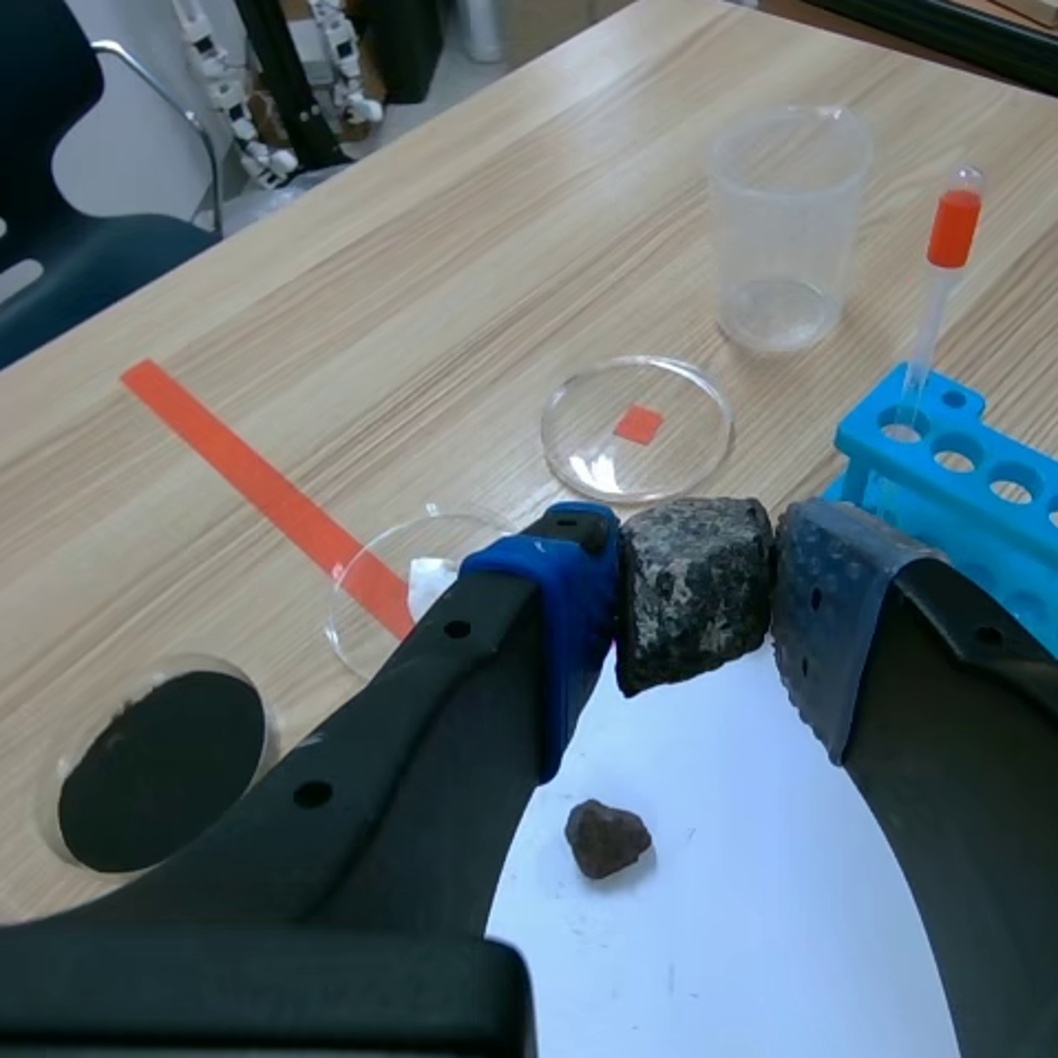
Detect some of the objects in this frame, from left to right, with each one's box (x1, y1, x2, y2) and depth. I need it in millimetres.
- clear petri dish: [35, 654, 281, 879]; 332 mm
- orange tape strip: [121, 360, 413, 638]; 381 mm
- clear petri dish: [325, 504, 515, 680]; 391 mm
- white paper sheet: [488, 649, 959, 1058]; 291 mm
- clear petri dish: [541, 356, 733, 504]; 426 mm
- orange tape strip: [614, 404, 665, 446]; 426 mm
- clear plastic cup: [709, 106, 872, 351]; 437 mm
- plastic pipette: [897, 166, 985, 426]; 269 mm
- orange tape strip: [928, 188, 983, 269]; 261 mm

